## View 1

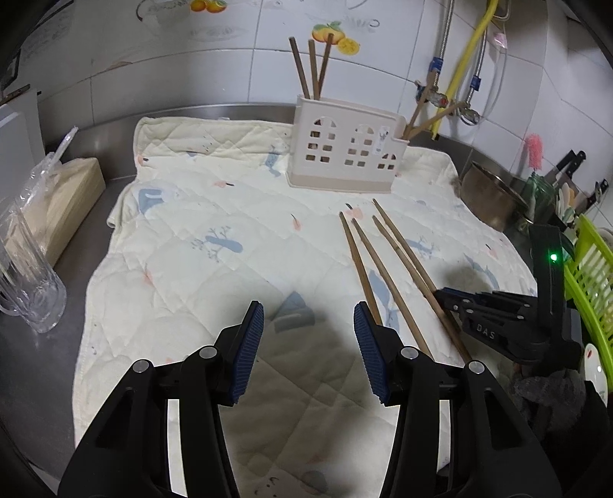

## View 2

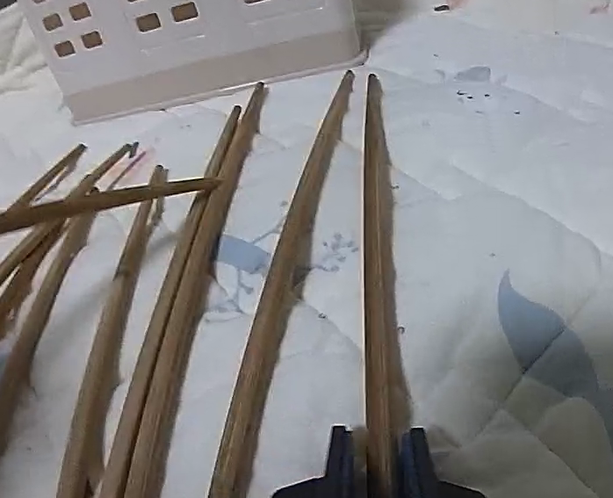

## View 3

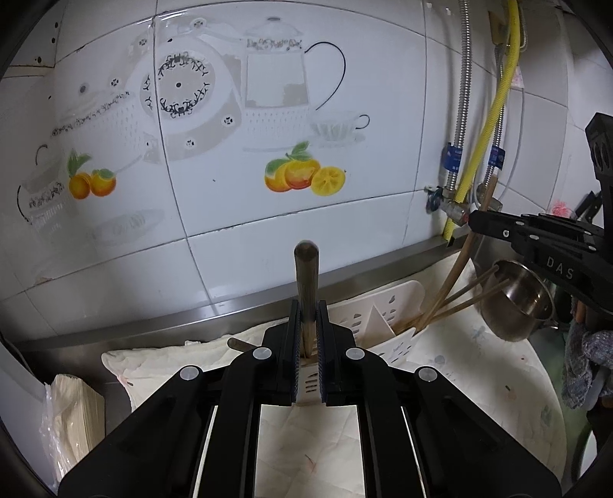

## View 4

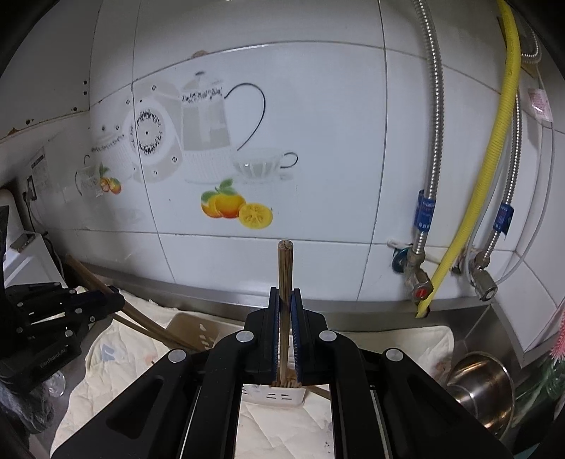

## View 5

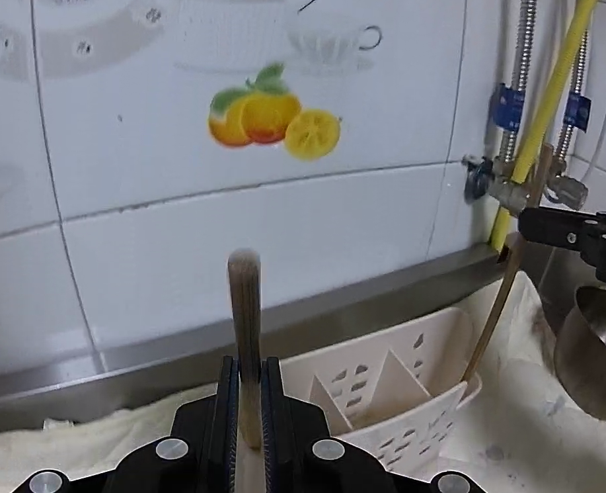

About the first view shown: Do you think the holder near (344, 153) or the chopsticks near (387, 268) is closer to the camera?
The chopsticks
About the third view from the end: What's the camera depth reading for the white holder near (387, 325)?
Roughly 27.4 centimetres
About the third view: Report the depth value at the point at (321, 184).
Roughly 27.6 centimetres
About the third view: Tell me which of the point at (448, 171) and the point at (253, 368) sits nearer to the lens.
The point at (253, 368)
